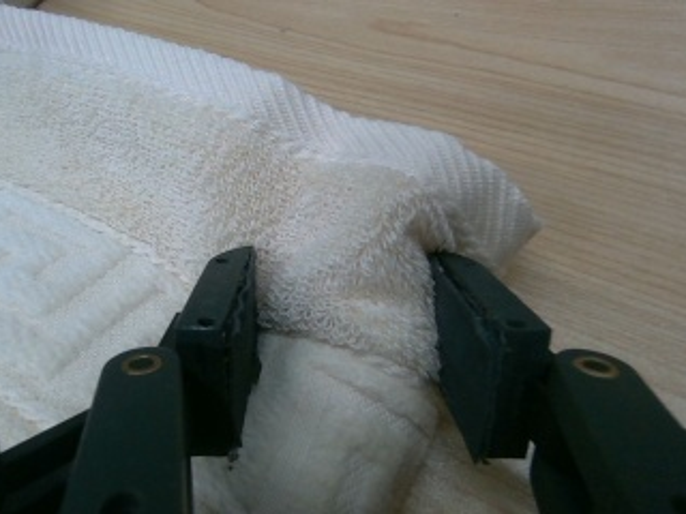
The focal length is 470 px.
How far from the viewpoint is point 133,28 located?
202mm

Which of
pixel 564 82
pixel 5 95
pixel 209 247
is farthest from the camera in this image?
pixel 564 82

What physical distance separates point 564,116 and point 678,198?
0.037 metres

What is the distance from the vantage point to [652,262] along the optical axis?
11.6cm

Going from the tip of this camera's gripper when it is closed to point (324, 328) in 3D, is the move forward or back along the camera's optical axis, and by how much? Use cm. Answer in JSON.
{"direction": "back", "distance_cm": 3.0}

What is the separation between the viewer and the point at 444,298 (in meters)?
0.084

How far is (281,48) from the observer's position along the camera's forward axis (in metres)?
0.178

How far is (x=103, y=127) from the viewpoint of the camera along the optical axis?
9.9 centimetres

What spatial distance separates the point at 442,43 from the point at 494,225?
0.098 meters

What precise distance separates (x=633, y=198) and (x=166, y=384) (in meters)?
0.121

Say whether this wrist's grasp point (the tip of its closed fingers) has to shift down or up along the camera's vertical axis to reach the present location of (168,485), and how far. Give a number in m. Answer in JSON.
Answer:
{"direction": "down", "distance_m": 0.017}

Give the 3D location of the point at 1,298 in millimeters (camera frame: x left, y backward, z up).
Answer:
(63, -81, -8)

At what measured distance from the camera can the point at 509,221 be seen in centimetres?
9.4

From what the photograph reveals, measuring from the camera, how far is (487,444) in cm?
7.3

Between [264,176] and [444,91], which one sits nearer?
[264,176]

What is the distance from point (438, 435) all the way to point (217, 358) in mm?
58

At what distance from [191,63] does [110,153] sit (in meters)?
0.027

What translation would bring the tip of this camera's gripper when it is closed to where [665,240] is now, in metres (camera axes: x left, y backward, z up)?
(-0.078, -0.005, 0.010)

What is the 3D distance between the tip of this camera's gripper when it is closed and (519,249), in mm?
43

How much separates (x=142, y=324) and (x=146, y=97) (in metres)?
0.051

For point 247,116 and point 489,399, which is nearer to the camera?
point 489,399

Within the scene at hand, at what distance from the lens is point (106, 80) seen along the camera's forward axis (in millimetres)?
105

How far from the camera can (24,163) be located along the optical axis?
10.2cm

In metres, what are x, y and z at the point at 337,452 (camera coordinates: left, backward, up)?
(0.001, -0.074, -0.031)

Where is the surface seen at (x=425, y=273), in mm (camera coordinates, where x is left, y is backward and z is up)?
(-15, -88, -3)

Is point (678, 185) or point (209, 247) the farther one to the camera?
point (678, 185)

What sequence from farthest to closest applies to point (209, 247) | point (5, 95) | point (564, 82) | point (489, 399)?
point (564, 82)
point (5, 95)
point (209, 247)
point (489, 399)
